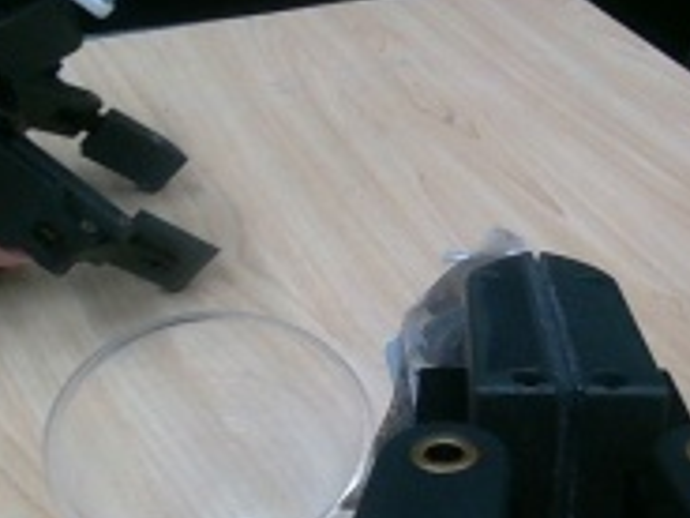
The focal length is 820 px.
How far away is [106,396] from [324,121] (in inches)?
8.08

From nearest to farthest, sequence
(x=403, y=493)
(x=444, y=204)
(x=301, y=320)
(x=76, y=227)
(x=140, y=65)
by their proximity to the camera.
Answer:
(x=403, y=493), (x=76, y=227), (x=301, y=320), (x=444, y=204), (x=140, y=65)

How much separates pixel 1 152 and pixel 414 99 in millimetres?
258

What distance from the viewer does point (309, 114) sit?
17.87 inches

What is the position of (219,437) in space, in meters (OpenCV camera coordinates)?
(-0.044, 0.063, 0.295)

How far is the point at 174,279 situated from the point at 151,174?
7.2 centimetres

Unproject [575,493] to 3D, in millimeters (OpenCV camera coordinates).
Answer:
(23, 23, 78)

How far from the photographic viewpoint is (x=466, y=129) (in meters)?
0.460

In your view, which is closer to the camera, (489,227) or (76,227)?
(76,227)

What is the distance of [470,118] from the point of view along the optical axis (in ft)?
1.539

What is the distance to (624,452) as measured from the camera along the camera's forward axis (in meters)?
0.078

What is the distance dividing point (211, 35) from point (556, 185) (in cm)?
22.8

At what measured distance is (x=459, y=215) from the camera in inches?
15.80

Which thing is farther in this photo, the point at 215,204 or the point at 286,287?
the point at 215,204

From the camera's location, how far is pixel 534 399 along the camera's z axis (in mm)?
78

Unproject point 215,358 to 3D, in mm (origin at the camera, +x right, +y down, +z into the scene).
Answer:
(-49, 39, 323)

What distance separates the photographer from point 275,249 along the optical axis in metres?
0.371

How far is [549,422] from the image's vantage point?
7.8 centimetres

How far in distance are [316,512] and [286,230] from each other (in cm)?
14.5

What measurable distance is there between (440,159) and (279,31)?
0.500 ft

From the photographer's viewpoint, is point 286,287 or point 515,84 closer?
point 286,287

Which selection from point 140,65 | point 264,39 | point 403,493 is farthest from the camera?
point 264,39

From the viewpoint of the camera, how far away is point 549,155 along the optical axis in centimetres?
44.9
